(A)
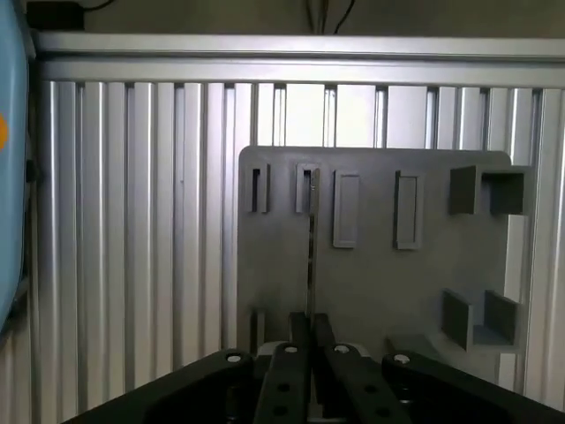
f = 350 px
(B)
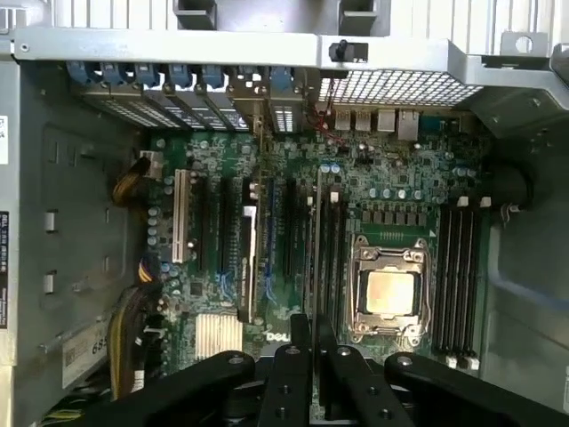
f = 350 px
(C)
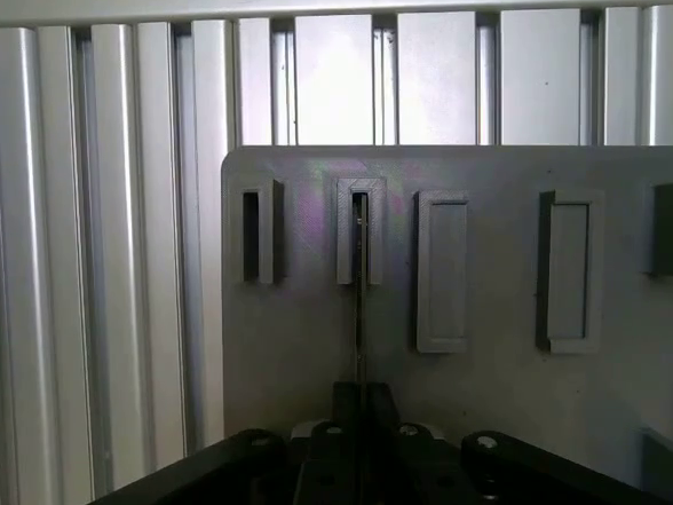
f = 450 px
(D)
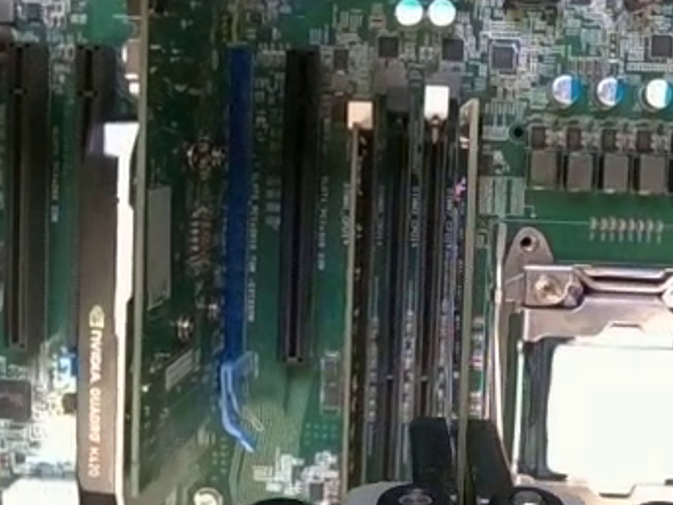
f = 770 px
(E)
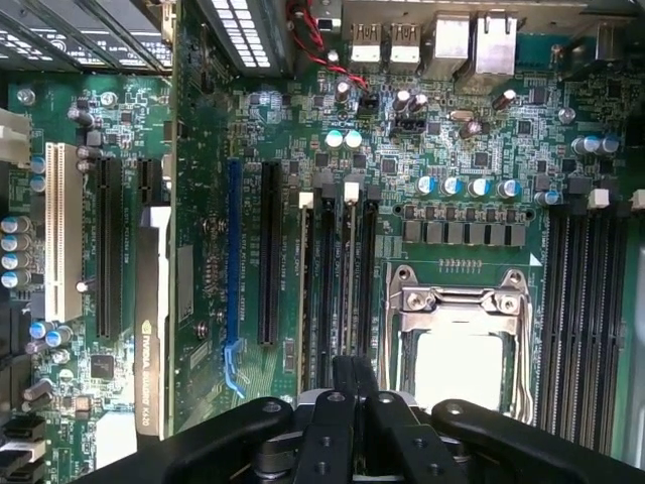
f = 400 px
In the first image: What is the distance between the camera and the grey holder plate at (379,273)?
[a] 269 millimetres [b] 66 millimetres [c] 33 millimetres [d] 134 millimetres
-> a
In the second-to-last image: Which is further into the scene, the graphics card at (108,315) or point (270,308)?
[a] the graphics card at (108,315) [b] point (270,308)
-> b
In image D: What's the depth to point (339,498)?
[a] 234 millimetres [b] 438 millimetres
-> a
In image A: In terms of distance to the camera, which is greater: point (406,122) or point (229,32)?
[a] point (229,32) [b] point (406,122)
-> a
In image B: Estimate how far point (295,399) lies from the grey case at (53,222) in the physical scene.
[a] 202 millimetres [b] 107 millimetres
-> a
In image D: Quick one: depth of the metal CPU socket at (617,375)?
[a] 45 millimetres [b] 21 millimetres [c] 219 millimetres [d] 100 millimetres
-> c
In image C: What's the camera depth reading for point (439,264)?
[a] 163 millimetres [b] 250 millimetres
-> a
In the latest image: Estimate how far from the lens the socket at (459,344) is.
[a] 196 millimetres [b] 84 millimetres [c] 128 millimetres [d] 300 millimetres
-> a
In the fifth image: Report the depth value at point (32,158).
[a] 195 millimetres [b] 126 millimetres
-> a
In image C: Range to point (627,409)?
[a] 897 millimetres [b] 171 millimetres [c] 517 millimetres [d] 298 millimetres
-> b
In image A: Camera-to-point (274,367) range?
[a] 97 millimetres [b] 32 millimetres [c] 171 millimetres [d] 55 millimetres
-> a
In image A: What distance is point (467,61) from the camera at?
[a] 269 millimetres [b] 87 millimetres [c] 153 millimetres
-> a
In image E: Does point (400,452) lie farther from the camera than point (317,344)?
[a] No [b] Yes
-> a
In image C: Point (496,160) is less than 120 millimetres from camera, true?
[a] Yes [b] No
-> b
